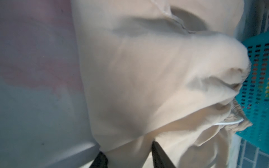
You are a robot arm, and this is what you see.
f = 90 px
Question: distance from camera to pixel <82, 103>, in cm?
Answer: Relative to the camera, pixel <82, 103> sits at a depth of 7.9 cm.

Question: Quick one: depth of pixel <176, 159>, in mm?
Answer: Pixel <176, 159> is at a depth of 128 mm.

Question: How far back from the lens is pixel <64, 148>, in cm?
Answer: Along the camera's viewing axis, pixel <64, 148> is 7.7 cm out.

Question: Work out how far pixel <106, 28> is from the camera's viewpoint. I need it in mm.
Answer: The distance from the camera to pixel <106, 28> is 62 mm.

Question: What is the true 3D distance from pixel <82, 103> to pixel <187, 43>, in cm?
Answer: Pixel <187, 43> lies at a distance from pixel <82, 103> of about 9.7 cm.

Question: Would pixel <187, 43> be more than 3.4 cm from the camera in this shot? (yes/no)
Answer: yes

